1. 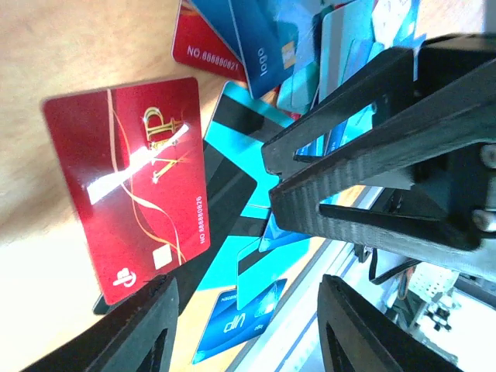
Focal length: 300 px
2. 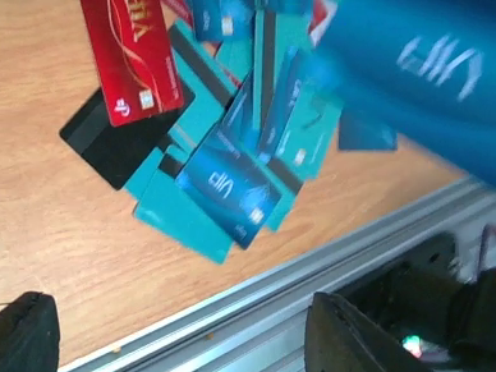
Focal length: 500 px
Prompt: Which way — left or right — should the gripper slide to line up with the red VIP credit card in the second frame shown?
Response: left

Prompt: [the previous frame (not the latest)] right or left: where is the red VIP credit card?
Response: left

